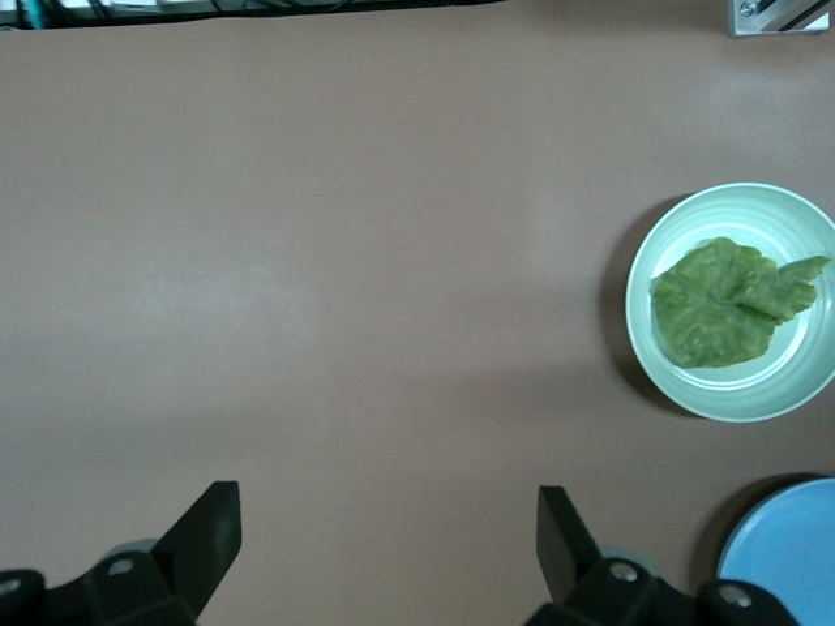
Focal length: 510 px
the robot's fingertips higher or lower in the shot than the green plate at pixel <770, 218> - lower
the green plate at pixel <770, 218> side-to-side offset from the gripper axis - 306 mm right
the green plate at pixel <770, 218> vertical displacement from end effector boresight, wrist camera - 124 mm up
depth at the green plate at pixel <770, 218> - 426 mm
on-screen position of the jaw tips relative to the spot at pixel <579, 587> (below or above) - above
